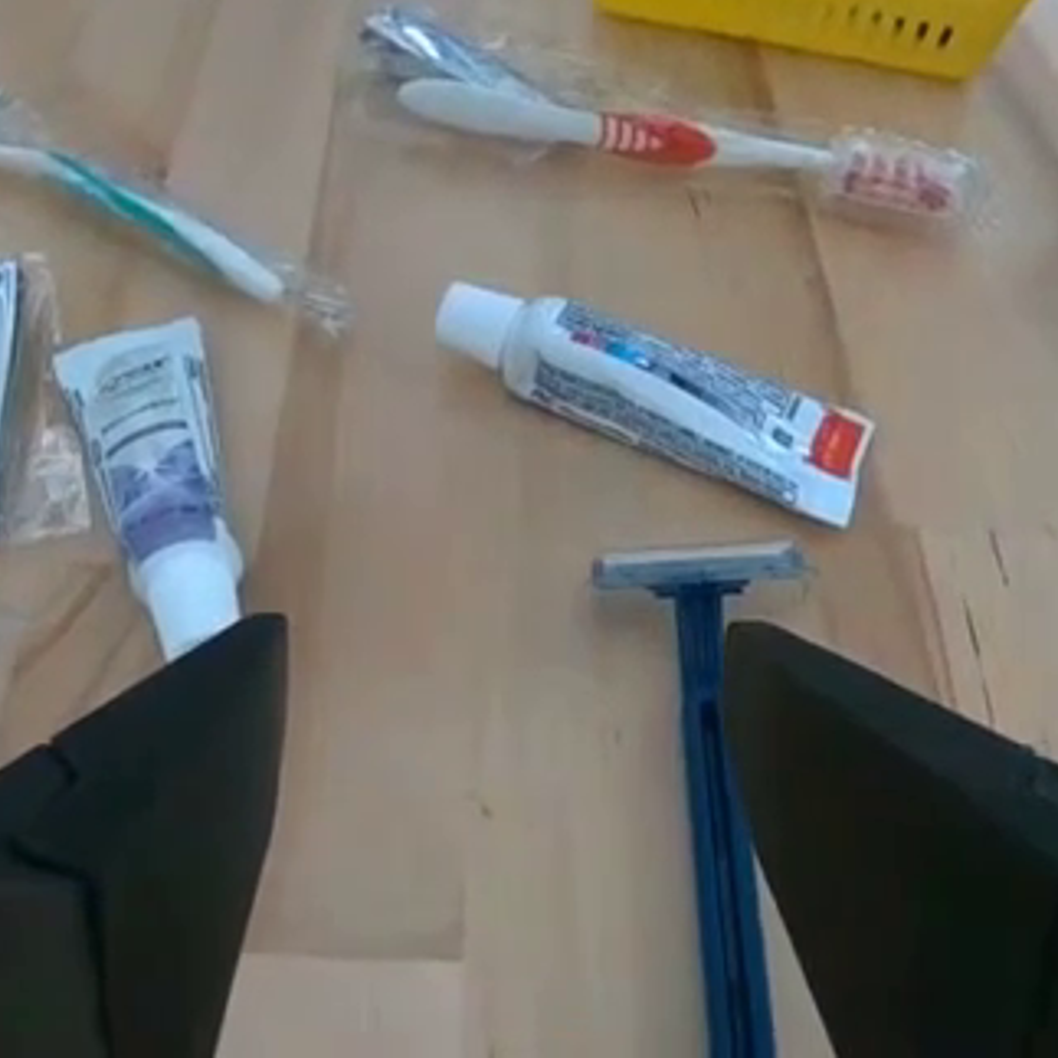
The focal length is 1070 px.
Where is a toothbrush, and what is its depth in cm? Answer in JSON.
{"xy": [889, 175], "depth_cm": 28.7}
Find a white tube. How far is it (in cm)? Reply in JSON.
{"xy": [132, 375], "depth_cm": 24.8}
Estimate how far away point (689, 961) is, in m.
0.179
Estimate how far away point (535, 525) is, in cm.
23.4
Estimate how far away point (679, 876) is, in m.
0.187
